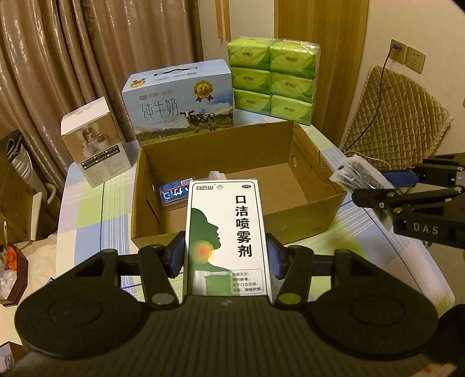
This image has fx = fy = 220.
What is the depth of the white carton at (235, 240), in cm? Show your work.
Real size ~ 5.0 cm
Edges: (185, 242), (265, 239)
Size in pixels = sqrt((265 - 185)**2 + (242 - 239)**2) = 80 px
Depth = focal length * real size / size in pixels = 220 * 5.0 / 80 = 13.8 cm
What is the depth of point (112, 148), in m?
0.477
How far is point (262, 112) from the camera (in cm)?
67.8
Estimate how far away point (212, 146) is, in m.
0.445
